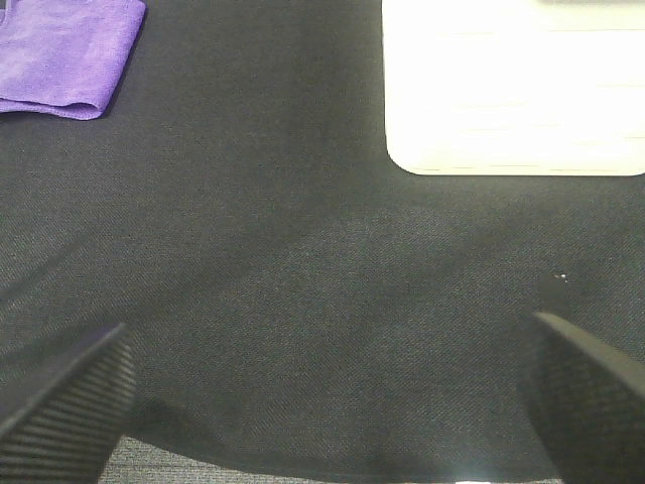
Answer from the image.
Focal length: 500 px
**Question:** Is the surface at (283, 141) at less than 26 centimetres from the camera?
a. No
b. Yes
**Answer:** a

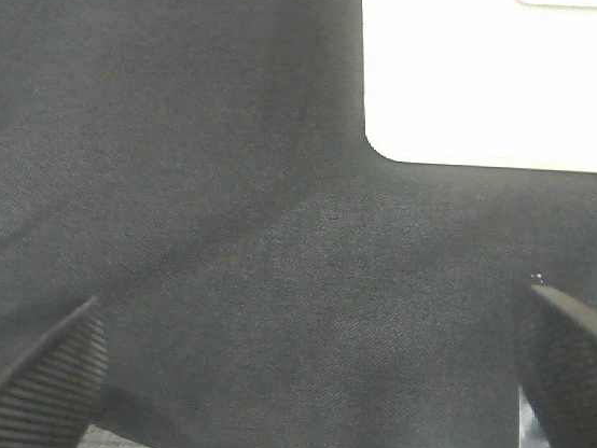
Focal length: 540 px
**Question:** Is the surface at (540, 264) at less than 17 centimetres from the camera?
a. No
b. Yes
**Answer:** a

